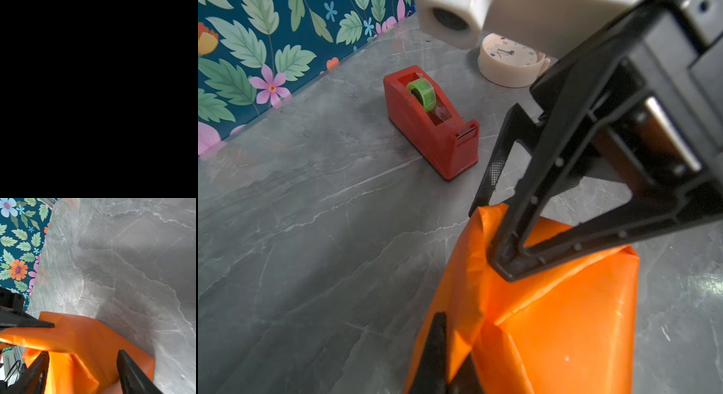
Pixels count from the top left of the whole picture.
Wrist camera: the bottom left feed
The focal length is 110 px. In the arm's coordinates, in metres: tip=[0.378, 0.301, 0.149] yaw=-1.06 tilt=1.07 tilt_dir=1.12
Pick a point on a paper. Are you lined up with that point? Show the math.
Paper: pixel (79, 364)
Spot straight below the gripper: (81, 355)
Gap right in the picture ≈ 0.008 m
Gap up in the picture ≈ -0.004 m
Picture right, in the arm's axes = (cos(yaw), sin(yaw)) = (cos(-1.06), sin(-1.06)) = (0.489, -0.872)
Picture up, in the arm's axes = (-sin(yaw), cos(yaw)) = (0.872, 0.489)
Move = gap right × picture right + gap up × picture up = 0.008 × (0.489, -0.872) + (-0.004) × (0.872, 0.489) = (0.000, -0.009) m
Goal = tip + move = (0.378, 0.301) + (0.000, -0.009) = (0.378, 0.292) m
Length of the move = √(0.000² + (-0.009)²) = 0.009 m
Lined up (within 0.02 m)? 0.009 < 0.02, so yes
